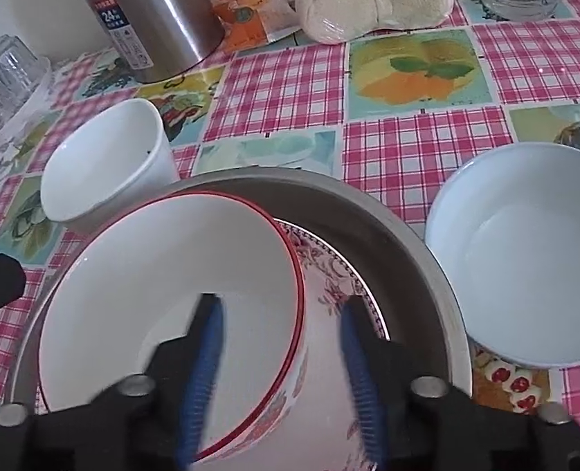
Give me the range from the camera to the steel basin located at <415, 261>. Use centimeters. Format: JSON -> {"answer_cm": 17.2}
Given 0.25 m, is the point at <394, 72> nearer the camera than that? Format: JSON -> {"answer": false}
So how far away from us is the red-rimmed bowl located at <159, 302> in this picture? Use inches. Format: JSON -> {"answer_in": 7.7}
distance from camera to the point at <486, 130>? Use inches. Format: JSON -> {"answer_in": 10.7}
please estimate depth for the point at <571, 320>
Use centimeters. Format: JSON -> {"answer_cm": 16.4}
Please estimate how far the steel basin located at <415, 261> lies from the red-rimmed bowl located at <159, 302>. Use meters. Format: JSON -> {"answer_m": 0.119}
